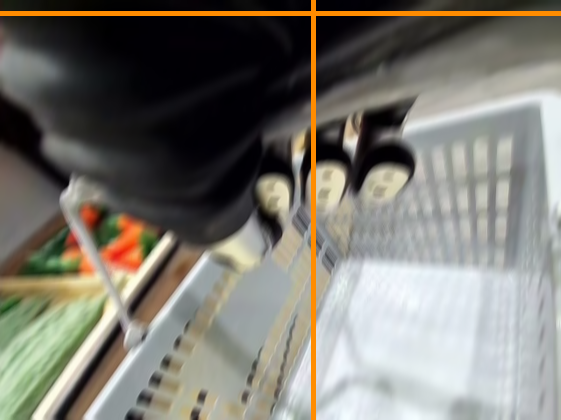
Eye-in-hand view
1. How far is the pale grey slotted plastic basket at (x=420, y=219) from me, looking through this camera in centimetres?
~28.0 centimetres
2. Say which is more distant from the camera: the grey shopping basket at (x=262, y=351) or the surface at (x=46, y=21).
the grey shopping basket at (x=262, y=351)
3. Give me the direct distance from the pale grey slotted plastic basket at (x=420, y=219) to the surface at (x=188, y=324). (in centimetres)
~25.0 centimetres
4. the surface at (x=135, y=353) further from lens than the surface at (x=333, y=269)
no
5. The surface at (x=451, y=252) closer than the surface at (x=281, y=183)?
no
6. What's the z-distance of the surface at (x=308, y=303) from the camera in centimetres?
~34.4 centimetres
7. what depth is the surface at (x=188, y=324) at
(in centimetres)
~22.1 centimetres
